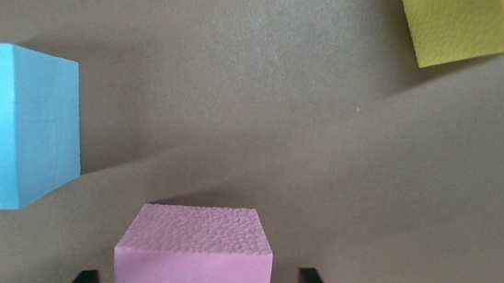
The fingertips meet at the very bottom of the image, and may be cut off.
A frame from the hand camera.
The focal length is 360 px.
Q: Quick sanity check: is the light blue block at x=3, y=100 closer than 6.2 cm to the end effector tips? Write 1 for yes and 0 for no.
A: 0
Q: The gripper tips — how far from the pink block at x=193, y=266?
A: About 33 mm
